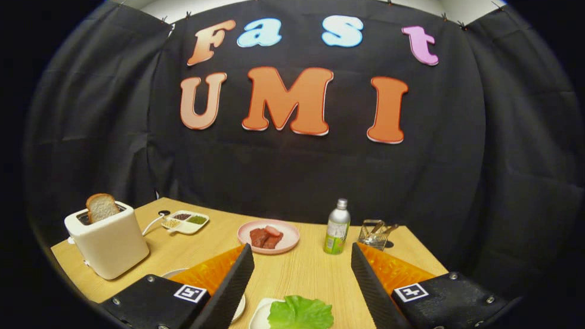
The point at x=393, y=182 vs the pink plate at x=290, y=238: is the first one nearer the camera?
Nope

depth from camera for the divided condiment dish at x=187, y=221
61.3 centimeters

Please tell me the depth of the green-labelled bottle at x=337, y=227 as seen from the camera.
49.9 centimeters

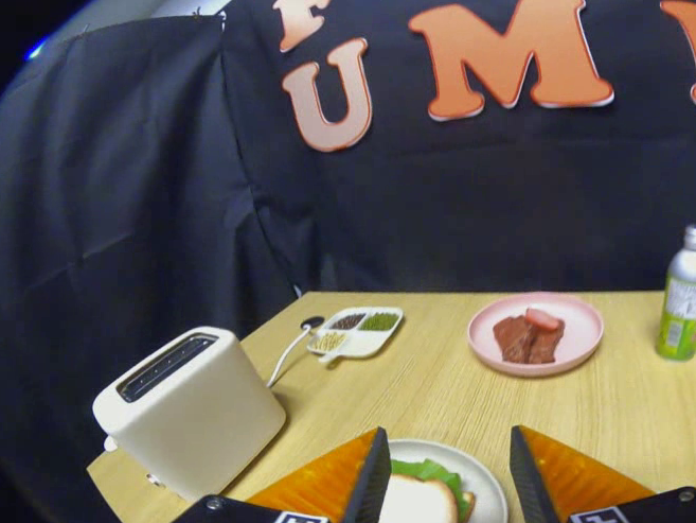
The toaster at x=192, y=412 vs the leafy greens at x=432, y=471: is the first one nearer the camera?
Nope

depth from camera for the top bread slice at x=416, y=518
20.5 centimeters

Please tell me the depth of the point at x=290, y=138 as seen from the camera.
96.8 centimeters

